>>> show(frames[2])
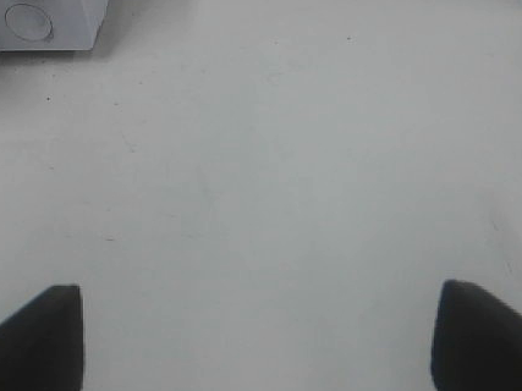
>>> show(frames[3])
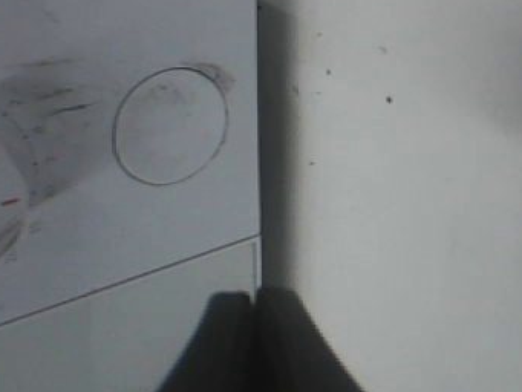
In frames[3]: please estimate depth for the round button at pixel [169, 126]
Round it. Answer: The camera depth at the round button at pixel [169, 126] is 21cm.
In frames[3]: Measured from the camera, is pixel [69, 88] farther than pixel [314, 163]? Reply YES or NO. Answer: NO
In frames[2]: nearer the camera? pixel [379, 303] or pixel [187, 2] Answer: Between pixel [379, 303] and pixel [187, 2], the one that comes first in depth is pixel [379, 303].
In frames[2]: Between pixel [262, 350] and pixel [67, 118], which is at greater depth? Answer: Between pixel [67, 118] and pixel [262, 350], the one that lies farther from the camera is pixel [67, 118].
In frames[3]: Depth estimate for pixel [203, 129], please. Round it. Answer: From the lens, pixel [203, 129] is about 22cm away.
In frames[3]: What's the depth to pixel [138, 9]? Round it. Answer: From where the picture was taken, pixel [138, 9] is about 20cm away.
